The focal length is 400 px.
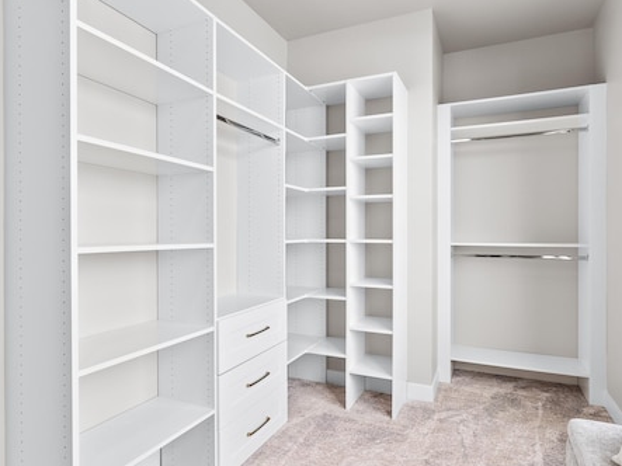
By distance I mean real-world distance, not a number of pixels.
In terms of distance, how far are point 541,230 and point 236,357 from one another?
8.32 ft

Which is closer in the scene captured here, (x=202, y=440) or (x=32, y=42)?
(x=32, y=42)

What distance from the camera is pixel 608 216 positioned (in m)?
2.51

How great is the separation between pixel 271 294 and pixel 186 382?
78 centimetres

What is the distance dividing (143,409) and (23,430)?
1.97ft

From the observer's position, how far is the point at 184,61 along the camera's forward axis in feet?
6.48

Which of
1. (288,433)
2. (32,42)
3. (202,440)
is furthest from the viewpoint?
(288,433)

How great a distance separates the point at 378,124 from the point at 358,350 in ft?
5.29

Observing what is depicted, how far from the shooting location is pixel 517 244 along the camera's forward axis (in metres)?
2.73

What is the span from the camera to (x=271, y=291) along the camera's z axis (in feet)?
8.44

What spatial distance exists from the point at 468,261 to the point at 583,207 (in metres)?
0.95

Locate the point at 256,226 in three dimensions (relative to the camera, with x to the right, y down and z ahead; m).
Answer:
(-0.35, -0.04, 2.63)

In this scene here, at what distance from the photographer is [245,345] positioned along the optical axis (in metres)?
2.10

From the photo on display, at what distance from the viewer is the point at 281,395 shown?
95.5 inches

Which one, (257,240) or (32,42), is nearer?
(32,42)

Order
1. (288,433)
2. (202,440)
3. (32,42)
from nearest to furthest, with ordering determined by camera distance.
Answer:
(32,42) < (202,440) < (288,433)

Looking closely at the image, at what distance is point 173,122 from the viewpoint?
201 centimetres

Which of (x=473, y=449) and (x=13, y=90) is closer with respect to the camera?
(x=13, y=90)

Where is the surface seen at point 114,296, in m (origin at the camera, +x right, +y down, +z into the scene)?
(-0.88, 0.29, 1.85)

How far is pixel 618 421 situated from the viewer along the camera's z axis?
2.27m

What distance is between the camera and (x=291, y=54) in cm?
338

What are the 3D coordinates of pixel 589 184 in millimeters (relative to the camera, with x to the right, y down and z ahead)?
(1959, -341, 2654)

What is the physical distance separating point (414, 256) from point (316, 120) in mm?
1318
